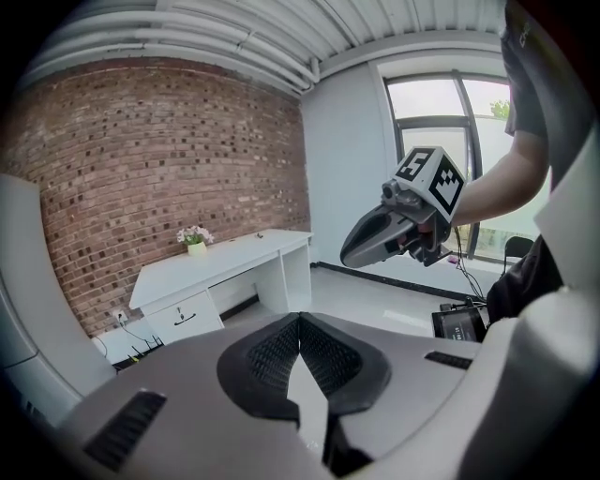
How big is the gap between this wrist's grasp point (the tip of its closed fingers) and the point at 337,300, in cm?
151.7

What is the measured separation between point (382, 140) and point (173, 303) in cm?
214.5

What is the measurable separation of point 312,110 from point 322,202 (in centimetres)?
136.4

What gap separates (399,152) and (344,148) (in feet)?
2.184

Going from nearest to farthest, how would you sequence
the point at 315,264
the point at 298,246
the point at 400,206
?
the point at 400,206 → the point at 298,246 → the point at 315,264

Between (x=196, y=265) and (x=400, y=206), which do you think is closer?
(x=400, y=206)

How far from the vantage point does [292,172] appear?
1.722 m

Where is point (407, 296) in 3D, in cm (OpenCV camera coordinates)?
(119.8, 63.3, 131.7)

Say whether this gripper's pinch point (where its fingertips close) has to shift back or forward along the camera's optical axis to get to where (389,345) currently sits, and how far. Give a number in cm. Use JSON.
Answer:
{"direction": "back", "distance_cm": 5.9}

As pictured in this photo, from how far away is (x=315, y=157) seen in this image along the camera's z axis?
5.867ft

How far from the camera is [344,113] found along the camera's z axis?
4.467 feet

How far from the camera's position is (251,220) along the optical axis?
1404 millimetres

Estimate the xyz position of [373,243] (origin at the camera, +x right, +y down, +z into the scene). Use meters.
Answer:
(0.096, 0.004, 0.176)

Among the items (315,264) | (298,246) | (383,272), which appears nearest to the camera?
(298,246)

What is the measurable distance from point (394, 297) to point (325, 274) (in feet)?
3.107

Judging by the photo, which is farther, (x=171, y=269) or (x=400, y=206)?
(x=171, y=269)

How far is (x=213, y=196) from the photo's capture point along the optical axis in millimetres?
1085

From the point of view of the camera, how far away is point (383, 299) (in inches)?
53.28

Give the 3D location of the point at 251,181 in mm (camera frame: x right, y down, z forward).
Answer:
(-495, -600, 1336)

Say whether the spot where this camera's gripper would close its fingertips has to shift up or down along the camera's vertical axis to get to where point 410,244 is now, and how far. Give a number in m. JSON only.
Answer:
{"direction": "up", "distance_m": 0.048}

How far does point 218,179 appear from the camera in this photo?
1.093 metres

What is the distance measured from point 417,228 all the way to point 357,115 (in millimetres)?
1902

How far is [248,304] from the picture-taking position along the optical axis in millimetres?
1411

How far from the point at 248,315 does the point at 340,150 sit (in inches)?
84.74

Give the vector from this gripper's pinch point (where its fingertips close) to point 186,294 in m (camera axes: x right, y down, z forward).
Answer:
(-0.544, 0.201, 0.426)

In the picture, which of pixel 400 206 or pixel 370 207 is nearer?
pixel 400 206

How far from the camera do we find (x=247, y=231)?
1.382 meters
